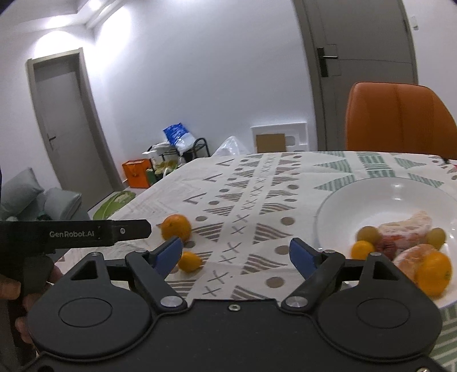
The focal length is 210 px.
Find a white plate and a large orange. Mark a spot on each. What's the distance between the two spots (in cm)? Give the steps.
White plate: at (370, 202), depth ≈ 24.3 cm
Large orange: at (175, 225), depth ≈ 27.6 cm
Difference across the image ≈ 26.3 cm
Depth difference = 27.6 − 24.3 = 3.3 cm
Distance = √(difference across the image² + depth difference²) = √(26.3² + 3.3²) = 26.5 cm
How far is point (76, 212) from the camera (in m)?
1.284
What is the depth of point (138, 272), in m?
0.071
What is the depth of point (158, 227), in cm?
32.8
